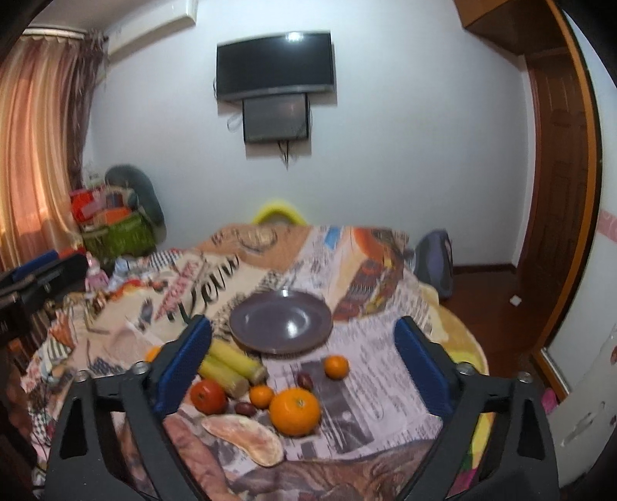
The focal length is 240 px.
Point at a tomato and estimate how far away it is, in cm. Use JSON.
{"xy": [208, 396], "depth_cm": 24.6}
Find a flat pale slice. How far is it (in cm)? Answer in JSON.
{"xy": [247, 437], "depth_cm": 20.8}
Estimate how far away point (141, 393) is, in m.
0.055
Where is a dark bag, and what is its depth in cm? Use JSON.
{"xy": [434, 262], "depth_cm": 134.6}
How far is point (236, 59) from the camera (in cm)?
107.3
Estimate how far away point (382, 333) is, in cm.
40.0
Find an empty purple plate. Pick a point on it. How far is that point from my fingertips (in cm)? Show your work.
Where the fingertips would meet: at (303, 320), depth ≈ 12.9 cm
Empty purple plate: at (282, 322), depth ≈ 44.1 cm
Forward = object depth - fingertip depth = 44.1 - 12.9 = 31.2 cm
Right of the fingertips ≈ -3.8 cm
Down from the fingertips ≈ 9.1 cm
Distance = √(forward² + right² + down²) = √(31.2² + (-3.8)² + 9.1²) = 32.7 cm
